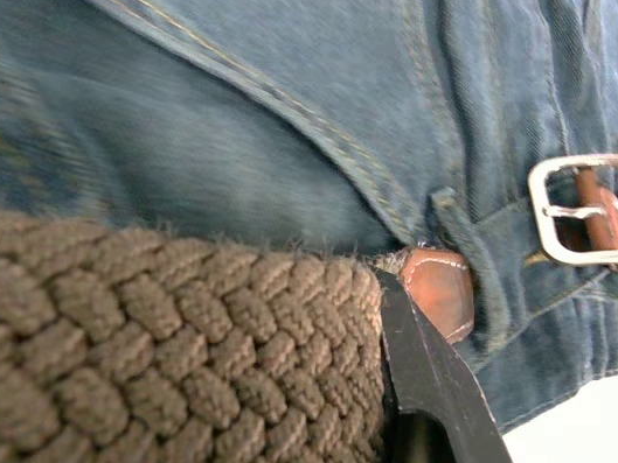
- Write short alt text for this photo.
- A close-up of a brown braided strap and a silvery buckle against blue denim.
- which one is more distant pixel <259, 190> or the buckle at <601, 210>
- The buckle at <601, 210>
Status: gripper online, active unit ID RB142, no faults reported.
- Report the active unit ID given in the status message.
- The active unit ID is RB142.
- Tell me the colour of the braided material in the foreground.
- Brown
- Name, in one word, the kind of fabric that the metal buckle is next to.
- Denim
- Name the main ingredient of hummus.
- Chickpeas
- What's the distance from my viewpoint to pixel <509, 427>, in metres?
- ~0.180 metres
